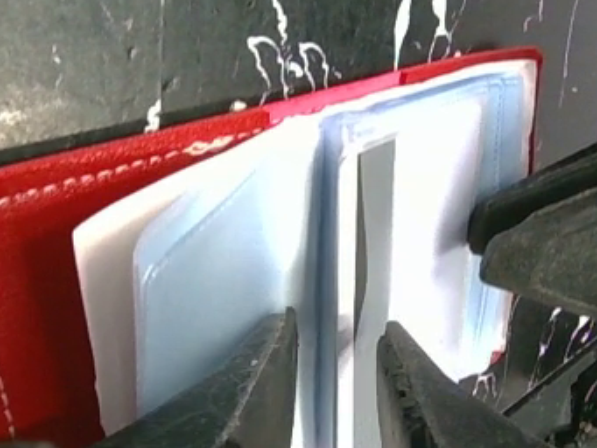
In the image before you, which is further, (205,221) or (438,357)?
(438,357)

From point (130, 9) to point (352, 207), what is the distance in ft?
0.194

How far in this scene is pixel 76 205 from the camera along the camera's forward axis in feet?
0.341

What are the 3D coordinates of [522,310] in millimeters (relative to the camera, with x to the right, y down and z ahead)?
(87, 34, 261)

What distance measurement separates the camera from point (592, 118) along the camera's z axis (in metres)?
0.250

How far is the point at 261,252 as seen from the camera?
133 mm

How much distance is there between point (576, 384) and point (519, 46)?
22.7 cm

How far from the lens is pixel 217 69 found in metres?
0.120

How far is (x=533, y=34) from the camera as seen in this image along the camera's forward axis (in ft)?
0.645

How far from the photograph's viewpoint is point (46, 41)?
3.82 inches

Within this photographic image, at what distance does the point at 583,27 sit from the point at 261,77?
5.55 inches

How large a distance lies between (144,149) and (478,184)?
9.7cm

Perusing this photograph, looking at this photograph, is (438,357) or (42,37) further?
(438,357)

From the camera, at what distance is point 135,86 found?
0.109m

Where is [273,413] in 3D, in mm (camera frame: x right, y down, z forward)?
(-4, 32, 116)

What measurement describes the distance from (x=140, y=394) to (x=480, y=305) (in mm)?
113

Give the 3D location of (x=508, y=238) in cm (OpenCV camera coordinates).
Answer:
(4.9, 0.3, 15.7)

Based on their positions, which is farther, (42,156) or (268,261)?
(268,261)

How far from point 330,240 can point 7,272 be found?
65 mm

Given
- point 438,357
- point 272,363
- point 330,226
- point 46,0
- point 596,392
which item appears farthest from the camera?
point 596,392

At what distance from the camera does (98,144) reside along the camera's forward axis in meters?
0.106

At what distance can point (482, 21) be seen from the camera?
0.576ft

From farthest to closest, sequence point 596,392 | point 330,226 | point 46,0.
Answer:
point 596,392 > point 330,226 > point 46,0
